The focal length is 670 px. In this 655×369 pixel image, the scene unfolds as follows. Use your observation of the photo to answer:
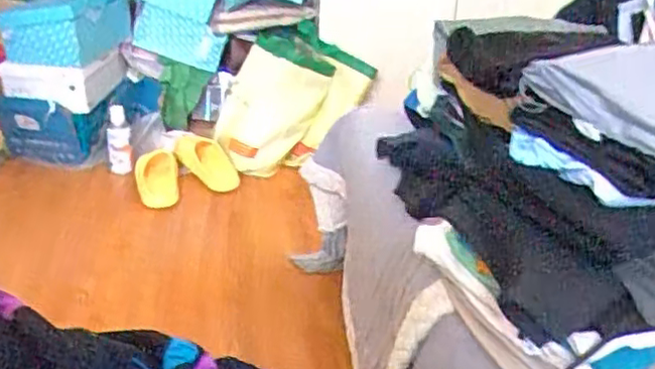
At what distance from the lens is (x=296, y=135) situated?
6.808 feet

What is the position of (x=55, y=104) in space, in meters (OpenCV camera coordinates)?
(-0.750, -0.221, 1.845)

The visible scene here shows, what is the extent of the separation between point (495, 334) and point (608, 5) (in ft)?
2.134

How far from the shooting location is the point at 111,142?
183.9cm

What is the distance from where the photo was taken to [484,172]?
2.155 ft

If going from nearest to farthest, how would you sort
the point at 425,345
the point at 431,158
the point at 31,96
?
the point at 425,345 < the point at 431,158 < the point at 31,96

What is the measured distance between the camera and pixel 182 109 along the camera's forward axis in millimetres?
2327

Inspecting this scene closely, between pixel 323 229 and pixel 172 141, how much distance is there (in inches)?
29.10

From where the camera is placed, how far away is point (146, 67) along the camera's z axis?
216.9cm

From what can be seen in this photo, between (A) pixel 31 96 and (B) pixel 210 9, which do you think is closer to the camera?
(A) pixel 31 96

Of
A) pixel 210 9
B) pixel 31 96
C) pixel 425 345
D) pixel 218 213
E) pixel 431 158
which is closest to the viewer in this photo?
pixel 425 345

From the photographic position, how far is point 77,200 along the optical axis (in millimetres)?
1905

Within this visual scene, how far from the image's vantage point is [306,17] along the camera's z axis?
6.810ft

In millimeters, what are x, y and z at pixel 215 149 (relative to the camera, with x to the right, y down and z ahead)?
(-323, -100, 1919)

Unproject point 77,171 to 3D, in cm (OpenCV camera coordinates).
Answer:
(-70.0, -3.5, 186.7)

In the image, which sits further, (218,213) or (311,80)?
(311,80)

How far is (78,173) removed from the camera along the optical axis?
6.115 ft

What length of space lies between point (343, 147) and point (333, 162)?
85mm

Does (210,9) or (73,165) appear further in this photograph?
(210,9)

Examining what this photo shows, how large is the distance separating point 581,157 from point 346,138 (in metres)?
0.632

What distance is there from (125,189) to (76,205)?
0.181m

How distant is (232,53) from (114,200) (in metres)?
0.663

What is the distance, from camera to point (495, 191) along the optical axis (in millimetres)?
630
